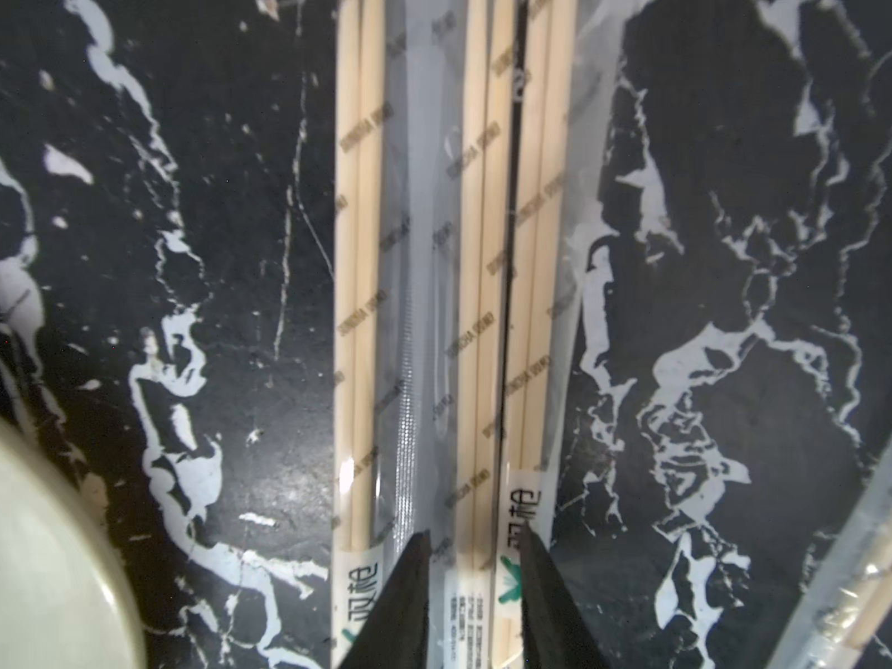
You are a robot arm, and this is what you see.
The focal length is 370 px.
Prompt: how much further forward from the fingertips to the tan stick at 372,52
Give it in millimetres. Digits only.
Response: 31

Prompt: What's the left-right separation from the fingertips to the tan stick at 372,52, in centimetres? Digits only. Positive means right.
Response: -2.3

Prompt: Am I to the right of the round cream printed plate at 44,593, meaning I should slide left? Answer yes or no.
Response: yes

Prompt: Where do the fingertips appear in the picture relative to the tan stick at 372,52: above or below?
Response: below

